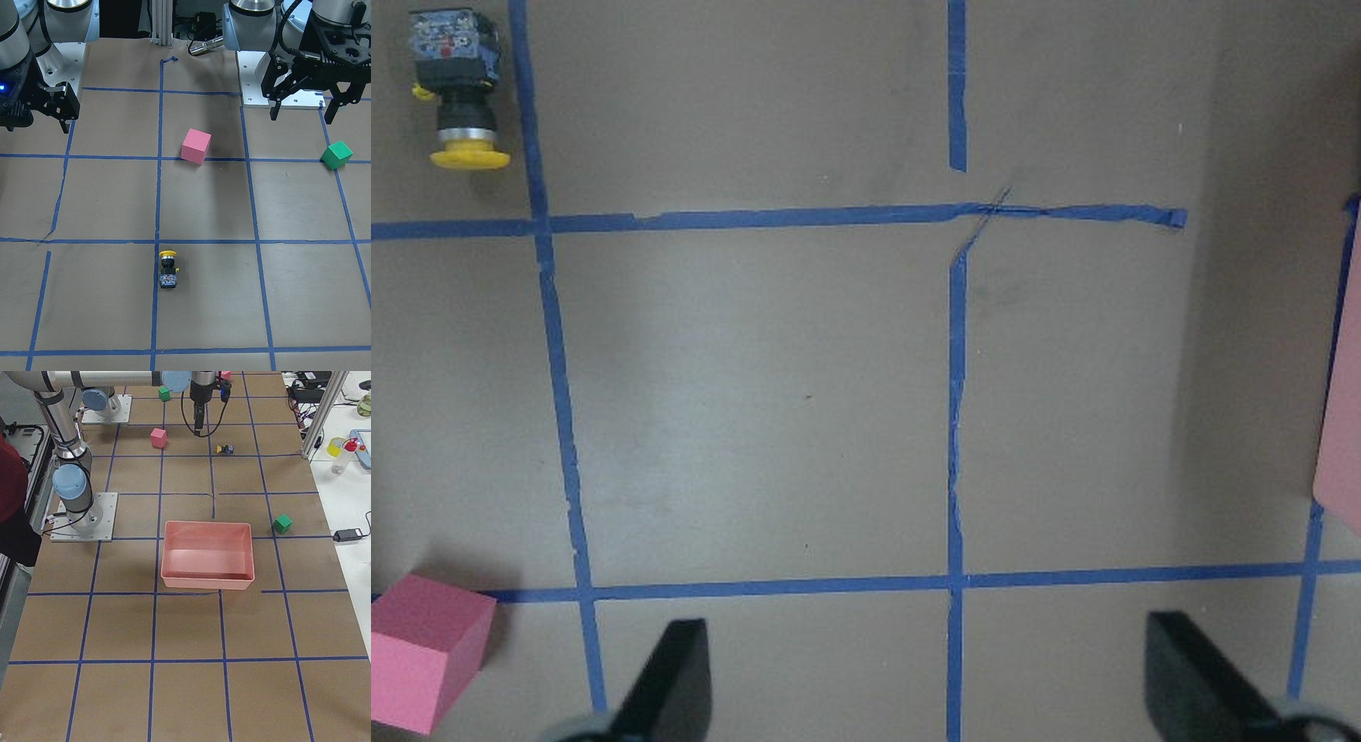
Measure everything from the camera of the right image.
> Compute the distance along the gripper's forward axis from the finger tips to the button at pixel (463, 95). Tell me briefly.
0.23m in the pointing direction.
> How far should the hand move laterally to line up with the button at pixel (463, 95)? Tell me briefly.
Should be 0.23m left.
